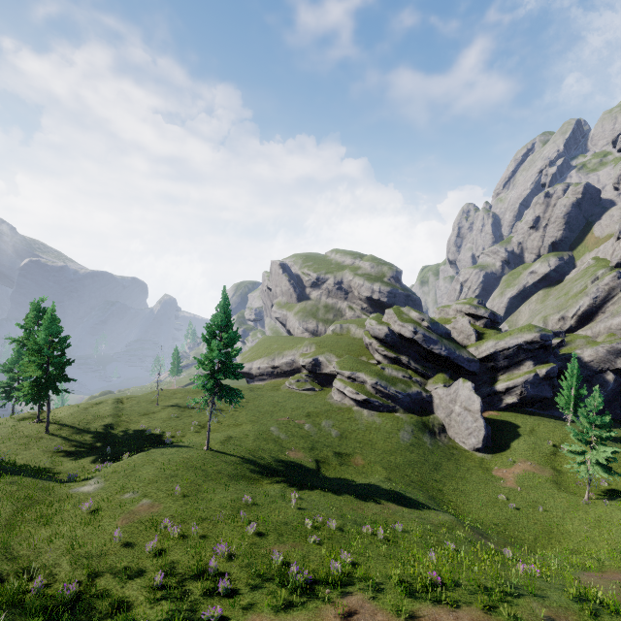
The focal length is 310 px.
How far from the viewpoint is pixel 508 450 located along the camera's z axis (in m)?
39.9

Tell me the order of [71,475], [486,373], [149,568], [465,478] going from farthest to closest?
[486,373]
[465,478]
[71,475]
[149,568]

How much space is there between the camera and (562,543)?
85.1 feet

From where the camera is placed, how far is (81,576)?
1438cm

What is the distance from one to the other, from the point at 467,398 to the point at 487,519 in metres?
17.2

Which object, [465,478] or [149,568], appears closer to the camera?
[149,568]

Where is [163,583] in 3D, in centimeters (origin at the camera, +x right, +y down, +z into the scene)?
(-682, 1268, 1441)

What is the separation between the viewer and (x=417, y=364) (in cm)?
5122

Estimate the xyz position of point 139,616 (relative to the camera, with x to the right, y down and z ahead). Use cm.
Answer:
(-708, 1265, 1283)

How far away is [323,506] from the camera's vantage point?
76.5 feet

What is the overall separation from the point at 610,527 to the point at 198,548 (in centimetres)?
3212

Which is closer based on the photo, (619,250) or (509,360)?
(509,360)

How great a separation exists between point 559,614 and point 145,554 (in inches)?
759

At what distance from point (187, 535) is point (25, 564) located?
292 inches

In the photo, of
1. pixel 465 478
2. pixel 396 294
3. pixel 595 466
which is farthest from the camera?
pixel 396 294

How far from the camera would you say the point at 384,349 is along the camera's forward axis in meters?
52.2

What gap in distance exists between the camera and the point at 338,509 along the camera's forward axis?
76.7 ft

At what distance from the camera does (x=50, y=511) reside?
61.5ft

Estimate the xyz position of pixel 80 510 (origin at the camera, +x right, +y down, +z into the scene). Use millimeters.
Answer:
(-14102, 12261, 19000)

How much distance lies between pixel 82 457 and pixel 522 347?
57144mm

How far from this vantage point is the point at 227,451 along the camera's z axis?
97.7ft

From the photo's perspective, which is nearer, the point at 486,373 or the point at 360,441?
the point at 360,441

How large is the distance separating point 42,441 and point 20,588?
71.9 ft
